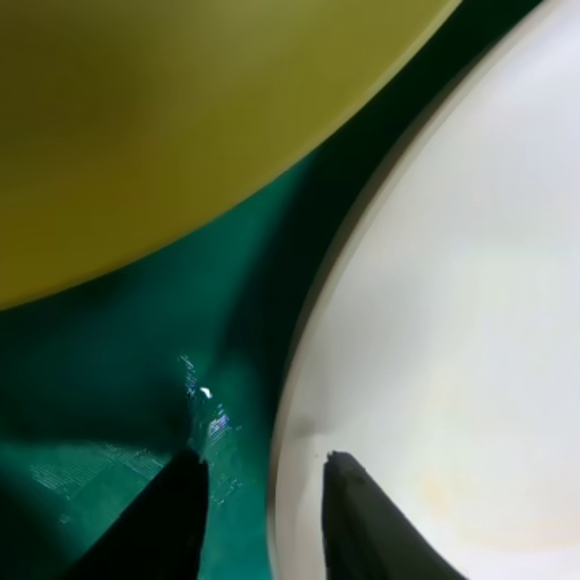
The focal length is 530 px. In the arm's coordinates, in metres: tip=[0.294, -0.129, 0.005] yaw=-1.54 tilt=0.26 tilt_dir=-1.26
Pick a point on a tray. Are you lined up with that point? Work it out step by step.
Tray: pixel (71, 405)
Where the gripper would land: (247, 440)
Error right in the picture ≈ -0.033 m
Error up in the picture ≈ 0.012 m
Picture right, in the arm's axes = (cos(yaw), sin(yaw)) = (cos(-1.54), sin(-1.54)) = (0.031, -1.000)
Picture up, in the arm's axes = (-sin(yaw), cos(yaw)) = (1.000, 0.031)
Move = error right * picture right + error up * picture up = -0.033 * (0.031, -1.000) + 0.012 * (1.000, 0.031) = (0.011, 0.033) m
New position = tip + move = (0.294, -0.129) + (0.011, 0.033) = (0.305, -0.096) m
Distance to move = sqrt(0.011^2 + 0.033^2) = 0.035 m
Lined up (within 0.02 m)? 0.035 >= 0.02, so no
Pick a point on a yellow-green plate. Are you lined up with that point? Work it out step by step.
Yellow-green plate: pixel (39, 147)
Where the gripper would land: (247, 440)
Error right in the picture ≈ -0.031 m
Error up in the picture ≈ 0.058 m
Picture right, in the arm's axes = (cos(yaw), sin(yaw)) = (cos(-1.54), sin(-1.54)) = (0.031, -1.000)
Picture up, in the arm's axes = (-sin(yaw), cos(yaw)) = (1.000, 0.031)
Move = error right * picture right + error up * picture up = -0.031 * (0.031, -1.000) + 0.058 * (1.000, 0.031) = (0.057, 0.033) m
New position = tip + move = (0.294, -0.129) + (0.057, 0.033) = (0.351, -0.096) m
Distance to move = sqrt(0.057^2 + 0.033^2) = 0.066 m
Lined up (within 0.02 m)? 0.066 >= 0.02, so no
